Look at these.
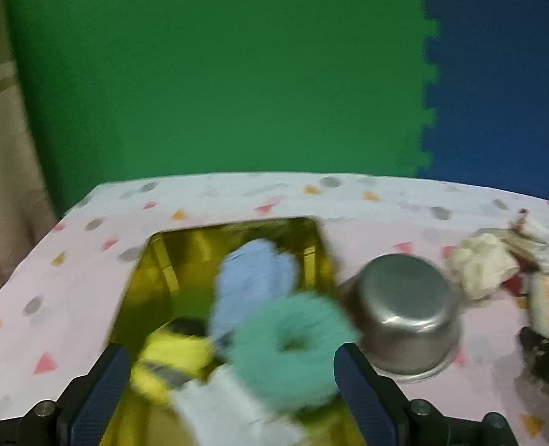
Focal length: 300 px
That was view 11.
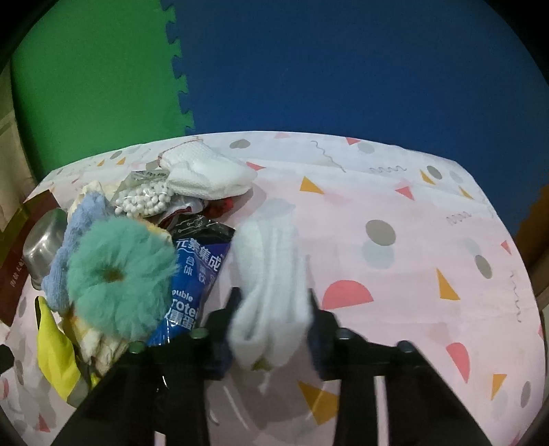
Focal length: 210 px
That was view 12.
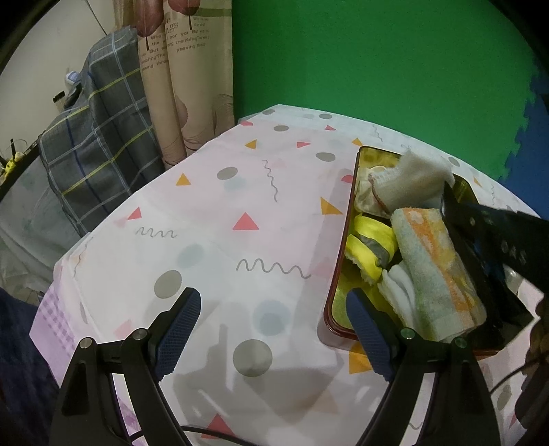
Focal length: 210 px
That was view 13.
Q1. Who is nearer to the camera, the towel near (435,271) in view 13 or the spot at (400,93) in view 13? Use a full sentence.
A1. Between the spot at (400,93) in view 13 and the towel near (435,271) in view 13, the nearer to the camera turns out to be the towel near (435,271) in view 13.

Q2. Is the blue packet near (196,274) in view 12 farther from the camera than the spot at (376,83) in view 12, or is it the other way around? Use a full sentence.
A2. When the blue packet near (196,274) in view 12 and the spot at (376,83) in view 12 are compared by camera distance, the farther is the spot at (376,83) in view 12.

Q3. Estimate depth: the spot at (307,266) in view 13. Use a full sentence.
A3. The photo places the spot at (307,266) in view 13 at a depth of 7.8 inches.

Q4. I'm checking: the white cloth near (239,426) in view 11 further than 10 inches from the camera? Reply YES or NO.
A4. NO

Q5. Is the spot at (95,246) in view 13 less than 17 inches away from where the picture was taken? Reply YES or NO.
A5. YES

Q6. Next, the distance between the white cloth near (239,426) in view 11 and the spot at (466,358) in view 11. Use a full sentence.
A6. The real-world distance between the white cloth near (239,426) in view 11 and the spot at (466,358) in view 11 is approximately 7.8 inches.

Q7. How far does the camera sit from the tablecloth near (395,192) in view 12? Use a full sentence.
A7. The tablecloth near (395,192) in view 12 has a depth from the camera of 8.4 inches.

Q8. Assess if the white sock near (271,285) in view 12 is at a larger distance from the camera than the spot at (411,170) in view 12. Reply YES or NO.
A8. NO

